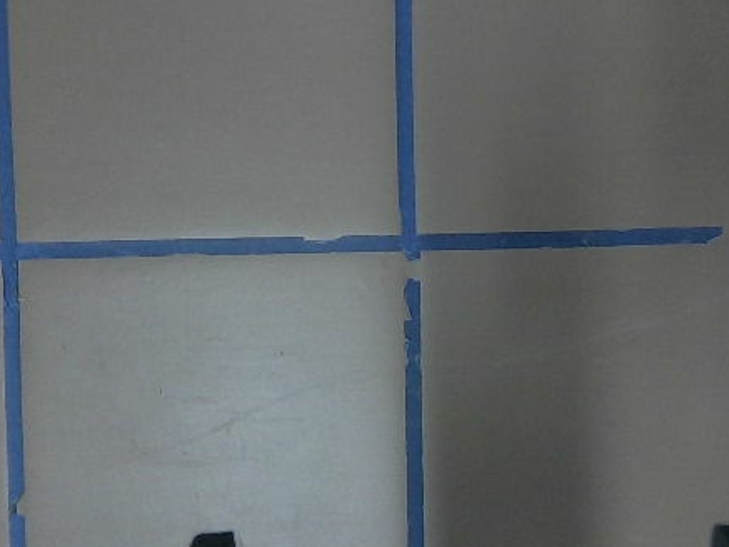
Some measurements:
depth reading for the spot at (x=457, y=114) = 45.9 centimetres
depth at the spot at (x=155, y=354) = 47.6 centimetres
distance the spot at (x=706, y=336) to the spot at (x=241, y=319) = 28.0 centimetres
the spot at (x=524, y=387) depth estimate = 46.3 centimetres
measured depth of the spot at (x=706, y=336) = 45.4 centimetres
